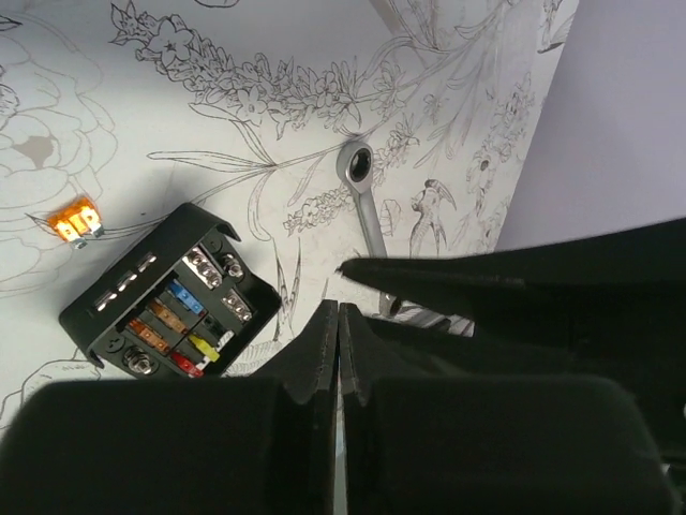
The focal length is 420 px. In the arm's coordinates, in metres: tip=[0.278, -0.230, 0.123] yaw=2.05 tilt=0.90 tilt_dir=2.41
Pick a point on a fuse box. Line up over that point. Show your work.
Fuse box: pixel (179, 306)
Where the gripper would land: (154, 209)
Gap right in the picture ≈ -0.011 m, after correcting for the viewing angle (in raw pixels, the point is right of the landing spot)
Gap up in the picture ≈ -0.044 m
Picture right, in the arm's axes = (cos(yaw), sin(yaw)) = (cos(2.05), sin(2.05)) = (-0.461, 0.887)
Picture up, in the arm's axes = (-sin(yaw), cos(yaw)) = (-0.887, -0.461)
Move = gap right × picture right + gap up × picture up = -0.011 × (-0.461, 0.887) + (-0.044) × (-0.887, -0.461) = (0.044, 0.011) m
New position = tip + move = (0.278, -0.230) + (0.044, 0.011) = (0.322, -0.219) m
Length of the move = √(0.044² + 0.011²) = 0.045 m
Lined up already (within 0.02 m)? 0.045 ≥ 0.02, so no
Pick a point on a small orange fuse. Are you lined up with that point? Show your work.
Small orange fuse: pixel (77, 220)
Where the gripper would land: (154, 209)
Gap right in the picture ≈ -0.036 m
Gap up in the picture ≈ 0.009 m, after correcting for the viewing angle (in raw pixels, the point is below the landing spot)
Picture right, in the arm's axes = (cos(yaw), sin(yaw)) = (cos(2.05), sin(2.05)) = (-0.461, 0.887)
Picture up, in the arm's axes = (-sin(yaw), cos(yaw)) = (-0.887, -0.461)
Move = gap right × picture right + gap up × picture up = -0.036 × (-0.461, 0.887) + 0.009 × (-0.887, -0.461) = (0.009, -0.036) m
New position = tip + move = (0.278, -0.230) + (0.009, -0.036) = (0.287, -0.266) m
Length of the move = √(0.009² + (-0.036)²) = 0.037 m
Lined up (within 0.02 m)? 0.037 ≥ 0.02, so no
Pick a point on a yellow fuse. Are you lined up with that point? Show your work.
Yellow fuse: pixel (196, 340)
Where the gripper would land: (154, 209)
Gap right in the picture ≈ -0.009 m, after correcting for the viewing angle (in raw pixels, the point is right of the landing spot)
Gap up in the picture ≈ -0.069 m
Picture right, in the arm's axes = (cos(yaw), sin(yaw)) = (cos(2.05), sin(2.05)) = (-0.461, 0.887)
Picture up, in the arm's axes = (-sin(yaw), cos(yaw)) = (-0.887, -0.461)
Move = gap right × picture right + gap up × picture up = -0.009 × (-0.461, 0.887) + (-0.069) × (-0.887, -0.461) = (0.065, 0.024) m
New position = tip + move = (0.278, -0.230) + (0.065, 0.024) = (0.343, -0.206) m
Length of the move = √(0.065² + 0.024²) = 0.069 m
Lined up (within 0.02 m)? 0.069 ≥ 0.02, so no
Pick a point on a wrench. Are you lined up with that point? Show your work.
Wrench: pixel (356, 156)
Where the gripper would land: (154, 209)
Gap right in the picture ≈ 0.155 m
Gap up in the picture ≈ -0.015 m, after correcting for the viewing angle (in raw pixels, the point is above the landing spot)
Picture right, in the arm's axes = (cos(yaw), sin(yaw)) = (cos(2.05), sin(2.05)) = (-0.461, 0.887)
Picture up, in the arm's axes = (-sin(yaw), cos(yaw)) = (-0.887, -0.461)
Move = gap right × picture right + gap up × picture up = 0.155 × (-0.461, 0.887) + (-0.015) × (-0.887, -0.461) = (-0.058, 0.144) m
New position = tip + move = (0.278, -0.230) + (-0.058, 0.144) = (0.220, -0.086) m
Length of the move = √((-0.058)² + 0.144²) = 0.155 m
Lined up (within 0.02 m)? 0.155 ≥ 0.02, so no
